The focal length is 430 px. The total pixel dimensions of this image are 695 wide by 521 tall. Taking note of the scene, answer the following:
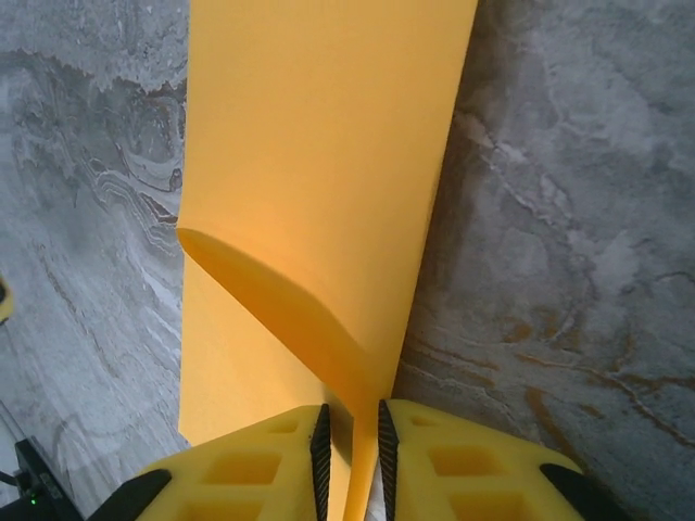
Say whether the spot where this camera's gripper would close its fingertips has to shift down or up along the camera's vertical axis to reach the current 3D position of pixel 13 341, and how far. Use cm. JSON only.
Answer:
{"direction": "down", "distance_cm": 3.7}

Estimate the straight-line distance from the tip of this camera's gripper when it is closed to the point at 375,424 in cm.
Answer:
1.2

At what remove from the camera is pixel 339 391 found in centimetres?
10.8

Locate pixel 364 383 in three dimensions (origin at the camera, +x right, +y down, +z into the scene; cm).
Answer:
(0.4, 3.0, 10.2)

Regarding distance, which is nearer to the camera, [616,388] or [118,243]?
[616,388]

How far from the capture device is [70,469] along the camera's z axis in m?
0.33

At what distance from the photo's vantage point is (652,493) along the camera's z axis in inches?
2.64

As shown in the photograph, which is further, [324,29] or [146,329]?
[146,329]

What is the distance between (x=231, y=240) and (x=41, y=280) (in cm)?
22.6

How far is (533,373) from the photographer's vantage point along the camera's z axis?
0.08 m

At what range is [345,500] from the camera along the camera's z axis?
11.3 centimetres

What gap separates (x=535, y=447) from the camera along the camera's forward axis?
0.07 m

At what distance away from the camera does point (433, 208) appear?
8.2cm

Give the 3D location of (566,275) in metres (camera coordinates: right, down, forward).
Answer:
(0.036, 0.002, 0.069)

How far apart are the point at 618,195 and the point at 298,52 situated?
0.236ft

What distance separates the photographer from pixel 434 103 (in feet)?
0.25

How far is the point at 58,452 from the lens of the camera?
0.35 metres

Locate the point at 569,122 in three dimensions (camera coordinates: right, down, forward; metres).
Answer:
(0.034, -0.021, 0.065)

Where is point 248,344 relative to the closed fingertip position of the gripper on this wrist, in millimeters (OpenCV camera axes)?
(-33, -9, 40)

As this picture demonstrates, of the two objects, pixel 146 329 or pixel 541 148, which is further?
pixel 146 329

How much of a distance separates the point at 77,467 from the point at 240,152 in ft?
1.05

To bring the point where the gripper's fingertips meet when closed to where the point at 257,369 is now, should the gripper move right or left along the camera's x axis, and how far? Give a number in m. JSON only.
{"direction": "left", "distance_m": 0.029}

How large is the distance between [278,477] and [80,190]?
0.631ft

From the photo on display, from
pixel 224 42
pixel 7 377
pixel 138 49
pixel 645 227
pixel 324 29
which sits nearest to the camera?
pixel 645 227

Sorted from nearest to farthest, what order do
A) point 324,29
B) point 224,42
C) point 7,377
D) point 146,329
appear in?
point 324,29 < point 224,42 < point 146,329 < point 7,377

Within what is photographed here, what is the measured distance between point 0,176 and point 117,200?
19.1 centimetres
